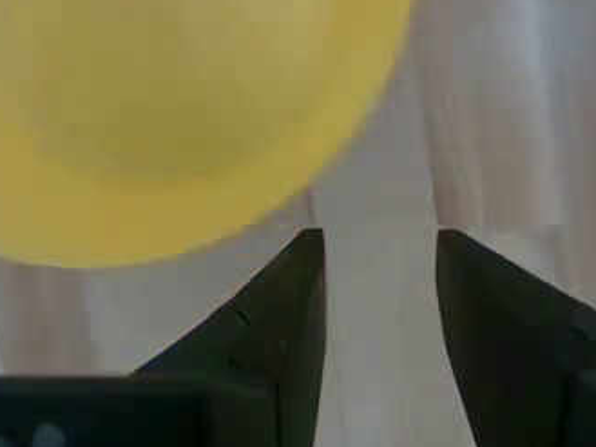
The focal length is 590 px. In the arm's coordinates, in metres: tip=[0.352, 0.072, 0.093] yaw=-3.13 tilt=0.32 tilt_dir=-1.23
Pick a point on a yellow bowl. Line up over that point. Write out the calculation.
Yellow bowl: at (71, 46)
Spot straight below the gripper: (383, 182)
Error right in the picture ≈ -0.072 m
Error up in the picture ≈ 0.040 m
Picture right, in the arm's axes = (cos(yaw), sin(yaw)) = (cos(-3.13), sin(-3.13)) = (-1.000, -0.012)
Picture up, in the arm's axes = (-sin(yaw), cos(yaw)) = (0.012, -1.000)
Move = error right × picture right + error up × picture up = -0.072 × (-1.000, -0.012) + 0.040 × (0.012, -1.000) = (0.072, -0.039) m
Target = tip + move = (0.352, 0.072) + (0.072, -0.039) = (0.424, 0.033) m
Length of the move = √(0.072² + (-0.039)²) = 0.082 m
Lined up to begin with (within 0.02 m)? 0.082 ≥ 0.02, so no
